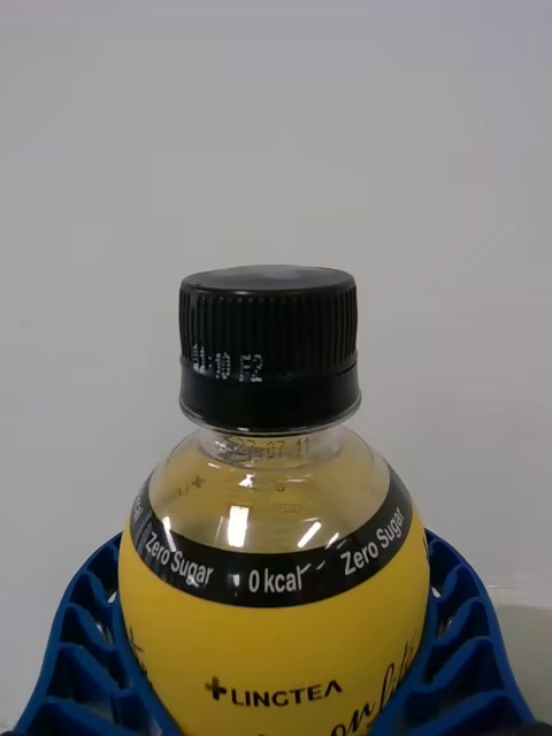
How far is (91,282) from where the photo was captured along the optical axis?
396 mm

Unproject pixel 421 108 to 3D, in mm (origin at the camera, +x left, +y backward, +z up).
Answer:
(-99, -300, 175)

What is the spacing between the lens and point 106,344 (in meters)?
0.404

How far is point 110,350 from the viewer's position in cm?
40.4

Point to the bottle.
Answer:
(270, 598)

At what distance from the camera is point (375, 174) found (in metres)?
0.312

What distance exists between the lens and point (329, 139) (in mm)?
320

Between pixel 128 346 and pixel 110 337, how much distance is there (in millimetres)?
19

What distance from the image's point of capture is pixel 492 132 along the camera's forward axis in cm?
28.9

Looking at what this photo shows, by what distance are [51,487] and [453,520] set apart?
379 millimetres

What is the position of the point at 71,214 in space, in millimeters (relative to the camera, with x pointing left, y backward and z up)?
(176, -390, 134)

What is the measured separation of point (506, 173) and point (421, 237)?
0.064 metres

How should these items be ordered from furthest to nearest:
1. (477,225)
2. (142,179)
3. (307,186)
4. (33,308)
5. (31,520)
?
(31,520), (33,308), (142,179), (307,186), (477,225)

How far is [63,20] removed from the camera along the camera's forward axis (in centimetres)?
36.7

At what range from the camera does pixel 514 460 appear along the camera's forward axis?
306mm

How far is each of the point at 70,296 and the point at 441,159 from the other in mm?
320

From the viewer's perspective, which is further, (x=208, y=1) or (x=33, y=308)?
(x=33, y=308)

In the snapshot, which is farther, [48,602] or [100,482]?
[48,602]
